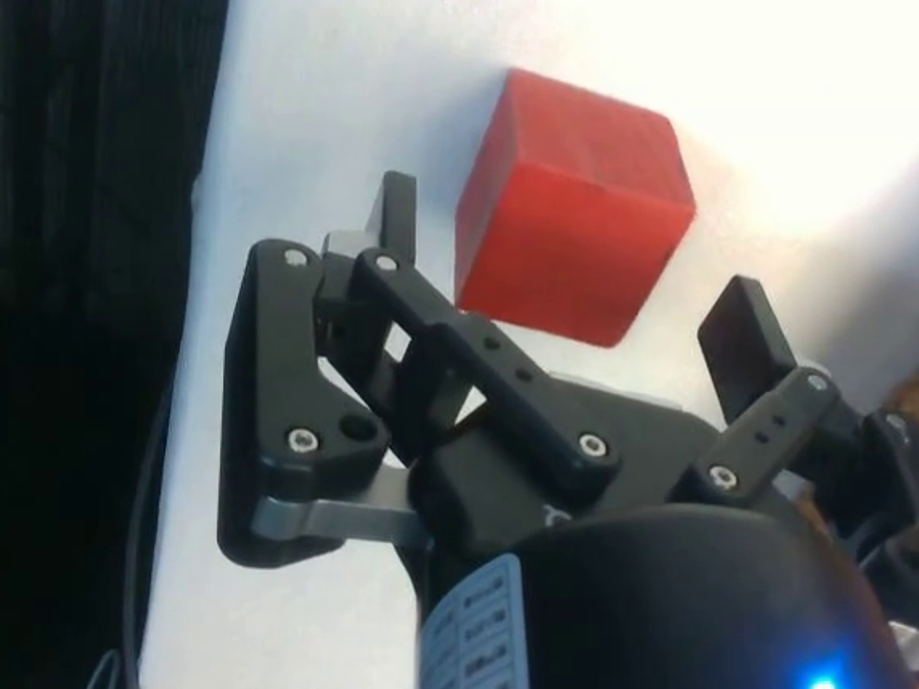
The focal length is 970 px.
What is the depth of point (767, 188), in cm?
29.5
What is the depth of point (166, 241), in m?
1.229
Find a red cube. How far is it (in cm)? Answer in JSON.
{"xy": [575, 212], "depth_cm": 24.4}
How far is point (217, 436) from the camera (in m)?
0.378
